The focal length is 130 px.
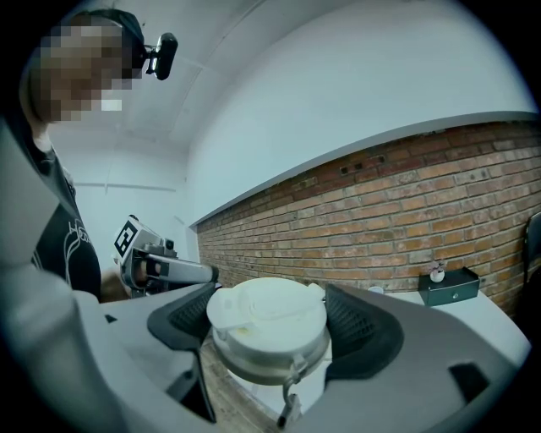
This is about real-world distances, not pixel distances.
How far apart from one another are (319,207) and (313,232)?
0.144m

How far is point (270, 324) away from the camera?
0.215 ft

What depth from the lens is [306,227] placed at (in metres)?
0.712

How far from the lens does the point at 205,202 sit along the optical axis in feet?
4.518

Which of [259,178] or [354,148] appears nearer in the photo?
[354,148]

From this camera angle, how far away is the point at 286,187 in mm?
806

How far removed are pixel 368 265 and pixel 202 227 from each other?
2.059 m

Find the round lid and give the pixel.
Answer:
(266, 315)

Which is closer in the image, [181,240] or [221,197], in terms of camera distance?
[221,197]

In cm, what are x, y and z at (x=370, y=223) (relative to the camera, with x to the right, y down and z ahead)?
(45.1, 2.0, 48.9)

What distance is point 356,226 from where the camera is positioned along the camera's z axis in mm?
533

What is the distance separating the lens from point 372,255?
47.8 centimetres

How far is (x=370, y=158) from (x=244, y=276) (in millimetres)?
1246

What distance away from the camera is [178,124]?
5.321ft

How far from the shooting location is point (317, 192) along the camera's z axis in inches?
26.25

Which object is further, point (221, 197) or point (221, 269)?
point (221, 269)

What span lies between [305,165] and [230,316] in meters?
0.652

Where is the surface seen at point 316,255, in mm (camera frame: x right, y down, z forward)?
(252, 202, 665)
